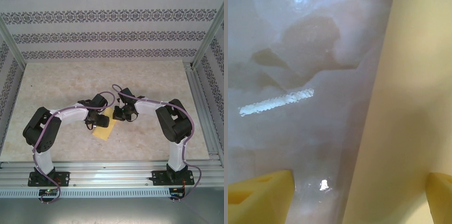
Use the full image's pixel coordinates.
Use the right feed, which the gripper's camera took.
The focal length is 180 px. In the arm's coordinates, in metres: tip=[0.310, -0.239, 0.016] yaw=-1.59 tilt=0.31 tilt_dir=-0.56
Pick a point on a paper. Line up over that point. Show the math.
Paper: at (435, 93)
Going straight down, the gripper lands at: (358, 178)
Gap right in the image ≈ 0.037 m
Gap up in the image ≈ 0.045 m
Image right, in the arm's axes = (cos(yaw), sin(yaw)) = (cos(-1.59), sin(-1.59)) = (-0.019, -1.000)
Image up, in the arm's axes = (-sin(yaw), cos(yaw)) = (1.000, -0.019)
Move = gap right * image right + gap up * image up = 0.037 * (-0.019, -1.000) + 0.045 * (1.000, -0.019) = (0.044, -0.038) m
New position = tip + move = (0.310, -0.239) + (0.044, -0.038) = (0.354, -0.277) m
Length of the move = sqrt(0.044^2 + (-0.038)^2) = 0.058 m
Lined up to begin with (within 0.02 m)? 0.058 >= 0.02, so no
